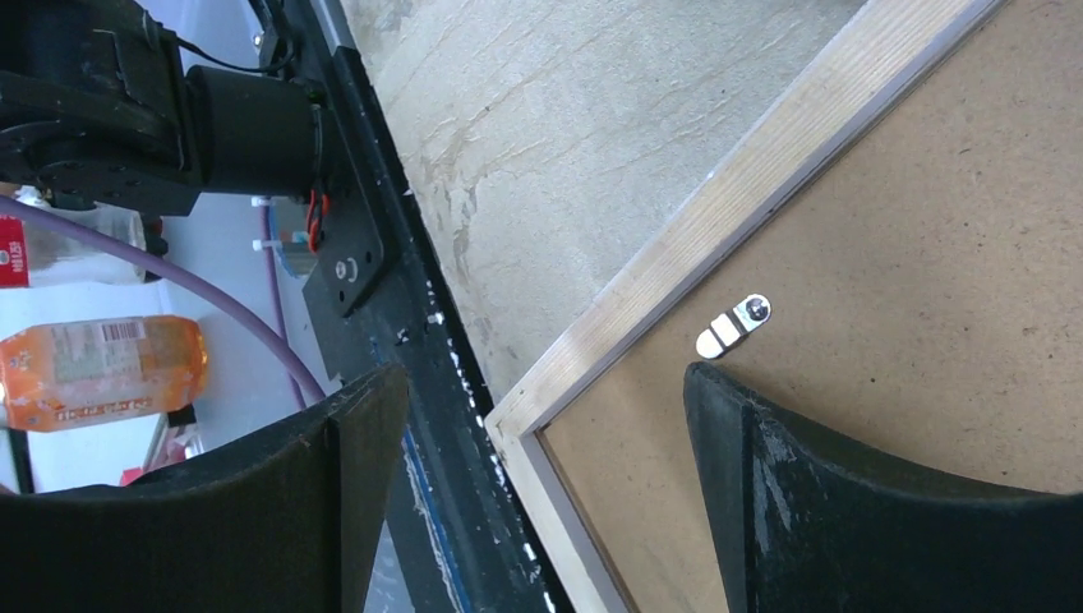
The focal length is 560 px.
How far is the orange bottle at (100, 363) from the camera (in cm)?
53.2
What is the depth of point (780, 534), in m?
0.090
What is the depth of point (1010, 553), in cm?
4.9
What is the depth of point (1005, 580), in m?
0.050
